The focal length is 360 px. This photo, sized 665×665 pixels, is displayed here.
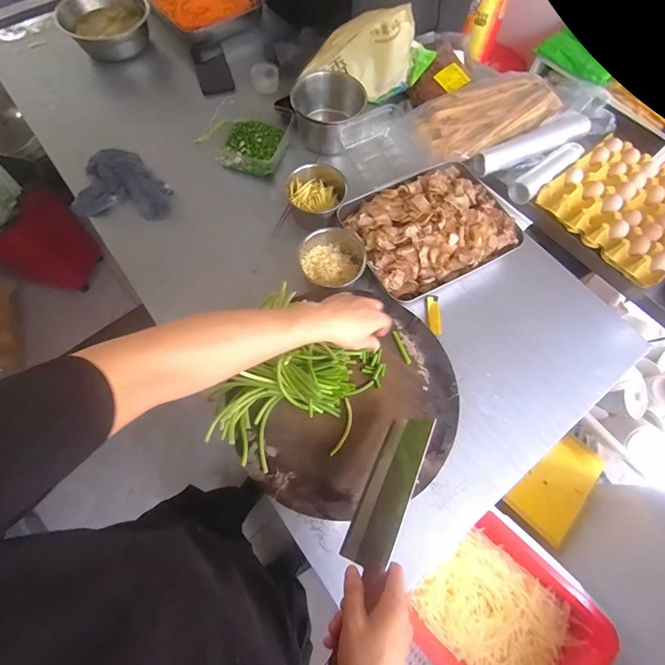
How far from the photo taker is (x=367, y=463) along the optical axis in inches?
20.53

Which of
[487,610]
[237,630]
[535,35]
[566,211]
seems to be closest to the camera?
[237,630]

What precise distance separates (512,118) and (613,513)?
1.072 m

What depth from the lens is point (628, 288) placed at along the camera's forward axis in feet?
2.995

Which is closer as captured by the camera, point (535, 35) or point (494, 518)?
point (494, 518)

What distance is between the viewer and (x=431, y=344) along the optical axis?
589mm

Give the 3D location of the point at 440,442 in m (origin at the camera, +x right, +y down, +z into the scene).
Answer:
(0.156, 0.159, 0.526)

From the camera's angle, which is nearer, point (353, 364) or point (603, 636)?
point (353, 364)

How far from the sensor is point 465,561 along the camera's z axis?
2.412ft

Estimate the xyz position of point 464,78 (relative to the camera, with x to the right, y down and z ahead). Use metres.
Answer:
(0.321, -0.617, 0.882)

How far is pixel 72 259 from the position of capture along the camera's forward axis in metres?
1.478

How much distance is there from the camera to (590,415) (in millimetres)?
1069

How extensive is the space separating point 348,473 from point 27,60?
1.170m

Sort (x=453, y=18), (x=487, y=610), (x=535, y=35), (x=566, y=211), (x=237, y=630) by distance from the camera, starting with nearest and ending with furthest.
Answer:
1. (x=237, y=630)
2. (x=487, y=610)
3. (x=566, y=211)
4. (x=453, y=18)
5. (x=535, y=35)

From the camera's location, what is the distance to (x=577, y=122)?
2.854 feet

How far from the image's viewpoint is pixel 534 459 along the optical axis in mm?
574

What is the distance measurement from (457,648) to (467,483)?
1.177 feet

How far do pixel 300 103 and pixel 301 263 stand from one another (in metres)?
0.409

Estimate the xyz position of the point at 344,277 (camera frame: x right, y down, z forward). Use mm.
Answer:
(22, -99, 651)

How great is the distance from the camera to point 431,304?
665 mm

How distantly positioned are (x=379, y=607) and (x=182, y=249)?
0.749 meters

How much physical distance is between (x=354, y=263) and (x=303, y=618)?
22.79 inches

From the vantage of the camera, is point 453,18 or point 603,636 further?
point 453,18
